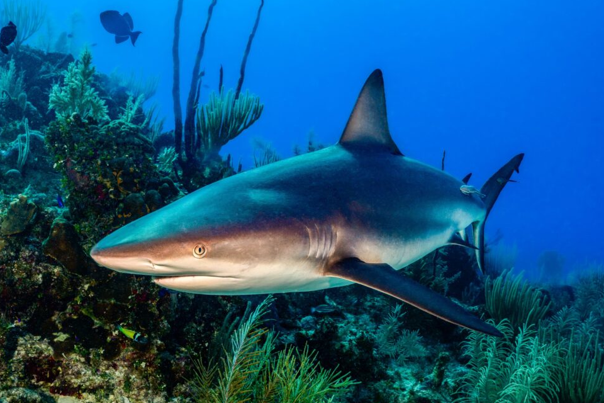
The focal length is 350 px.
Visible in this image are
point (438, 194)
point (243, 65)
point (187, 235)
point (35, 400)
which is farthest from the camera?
point (243, 65)

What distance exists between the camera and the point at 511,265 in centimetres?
1406

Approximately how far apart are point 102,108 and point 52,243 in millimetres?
4609

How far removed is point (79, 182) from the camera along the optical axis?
4103 millimetres

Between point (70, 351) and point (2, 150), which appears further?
point (2, 150)

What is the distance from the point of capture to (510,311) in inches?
254

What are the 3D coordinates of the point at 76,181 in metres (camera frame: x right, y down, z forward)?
(-2.65, -0.24, 4.11)

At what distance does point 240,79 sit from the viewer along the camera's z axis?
30.1ft

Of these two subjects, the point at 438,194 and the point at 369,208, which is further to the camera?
the point at 438,194

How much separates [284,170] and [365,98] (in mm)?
1241

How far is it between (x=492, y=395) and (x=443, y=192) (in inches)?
97.7

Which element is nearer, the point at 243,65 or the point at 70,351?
the point at 70,351

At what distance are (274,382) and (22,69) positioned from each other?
1360 cm

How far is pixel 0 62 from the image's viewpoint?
11674 millimetres

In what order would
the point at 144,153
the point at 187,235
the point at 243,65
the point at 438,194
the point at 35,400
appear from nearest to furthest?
the point at 187,235 → the point at 35,400 → the point at 438,194 → the point at 144,153 → the point at 243,65

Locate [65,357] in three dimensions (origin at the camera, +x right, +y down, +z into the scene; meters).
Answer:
(-2.02, 1.33, 2.98)

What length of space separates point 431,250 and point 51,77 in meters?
12.9

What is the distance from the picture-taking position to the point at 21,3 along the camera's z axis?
48.5ft

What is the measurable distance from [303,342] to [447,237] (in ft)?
6.91

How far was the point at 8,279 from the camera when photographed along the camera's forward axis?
3.15 metres

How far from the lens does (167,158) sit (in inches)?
276

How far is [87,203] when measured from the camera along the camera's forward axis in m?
3.96

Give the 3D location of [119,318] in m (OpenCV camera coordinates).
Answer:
(-1.67, 1.07, 3.21)
